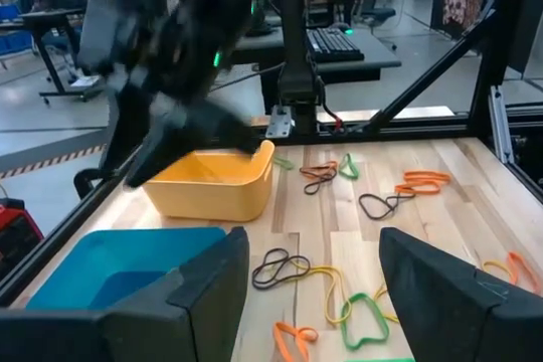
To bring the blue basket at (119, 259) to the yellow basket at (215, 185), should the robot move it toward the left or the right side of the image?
right
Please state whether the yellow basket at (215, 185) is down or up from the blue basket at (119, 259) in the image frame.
up
